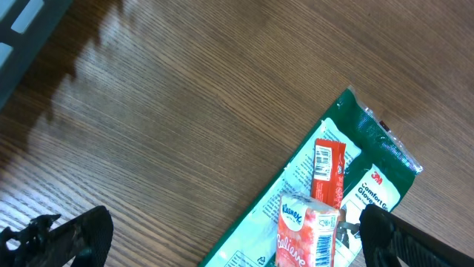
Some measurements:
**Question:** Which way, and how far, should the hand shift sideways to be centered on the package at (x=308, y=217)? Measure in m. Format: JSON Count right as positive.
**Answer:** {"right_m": 0.056}

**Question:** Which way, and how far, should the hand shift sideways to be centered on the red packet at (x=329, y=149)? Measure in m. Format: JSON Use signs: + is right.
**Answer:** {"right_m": 0.089}

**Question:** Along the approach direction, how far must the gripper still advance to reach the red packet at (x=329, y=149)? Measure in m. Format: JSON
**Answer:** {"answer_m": 0.131}

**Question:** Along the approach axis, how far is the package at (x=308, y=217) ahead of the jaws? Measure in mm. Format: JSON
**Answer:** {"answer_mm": 69}

